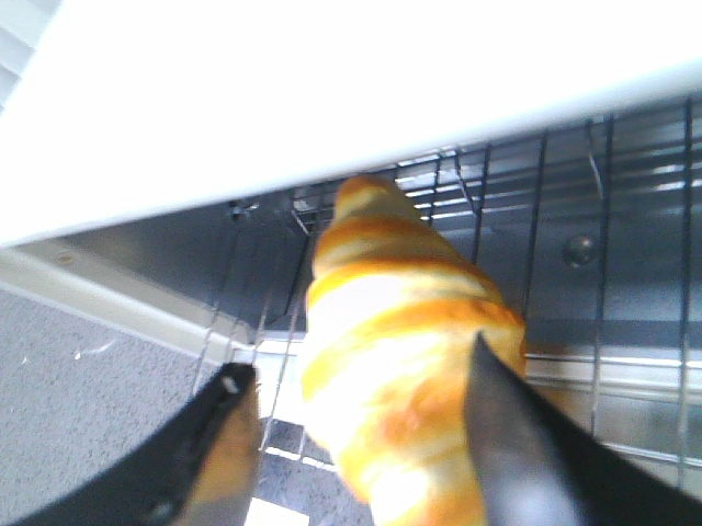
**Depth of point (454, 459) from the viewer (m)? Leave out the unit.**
0.087

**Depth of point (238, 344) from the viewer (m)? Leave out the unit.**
0.315

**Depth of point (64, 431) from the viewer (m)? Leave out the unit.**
0.493

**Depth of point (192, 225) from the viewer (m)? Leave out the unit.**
0.294

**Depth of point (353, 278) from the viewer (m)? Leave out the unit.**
0.171

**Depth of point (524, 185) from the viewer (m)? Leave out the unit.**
0.264

